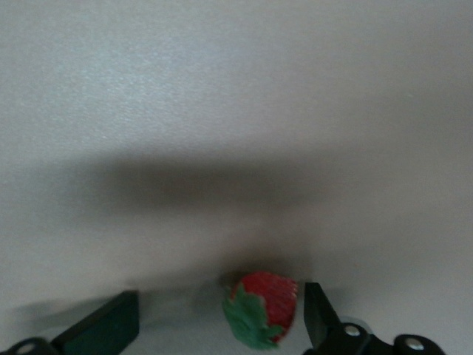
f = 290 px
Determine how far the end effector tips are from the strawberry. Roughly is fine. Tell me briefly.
Right now, the strawberry is 49 millimeters from the gripper tips.
